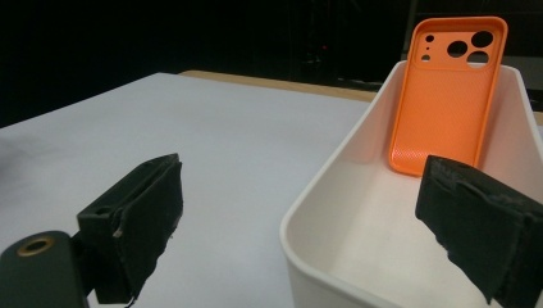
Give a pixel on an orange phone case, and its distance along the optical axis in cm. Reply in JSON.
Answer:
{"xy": [446, 96], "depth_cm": 26.6}

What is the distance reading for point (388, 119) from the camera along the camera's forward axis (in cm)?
28.6

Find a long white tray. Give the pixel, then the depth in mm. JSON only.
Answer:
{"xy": [333, 173], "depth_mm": 153}

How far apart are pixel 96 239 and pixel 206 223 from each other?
0.19 m

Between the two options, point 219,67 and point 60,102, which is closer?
point 60,102

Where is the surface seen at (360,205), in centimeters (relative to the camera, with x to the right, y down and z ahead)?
(7.8, 4.6, 24.2)

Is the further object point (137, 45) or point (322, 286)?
point (137, 45)

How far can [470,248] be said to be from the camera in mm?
72

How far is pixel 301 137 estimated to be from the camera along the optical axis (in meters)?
0.36

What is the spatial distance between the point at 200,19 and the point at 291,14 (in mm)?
490

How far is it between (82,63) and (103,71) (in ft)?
0.26

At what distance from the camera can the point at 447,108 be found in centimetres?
26.5

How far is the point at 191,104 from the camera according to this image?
48.7 centimetres

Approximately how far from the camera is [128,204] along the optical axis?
0.06 m

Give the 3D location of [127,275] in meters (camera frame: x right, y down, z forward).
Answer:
(-0.033, 0.028, 0.063)

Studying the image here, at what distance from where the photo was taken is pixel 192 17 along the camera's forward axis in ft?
4.81

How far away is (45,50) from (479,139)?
1.22 meters

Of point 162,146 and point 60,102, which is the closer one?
point 162,146

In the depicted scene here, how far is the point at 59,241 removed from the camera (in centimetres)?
5.8
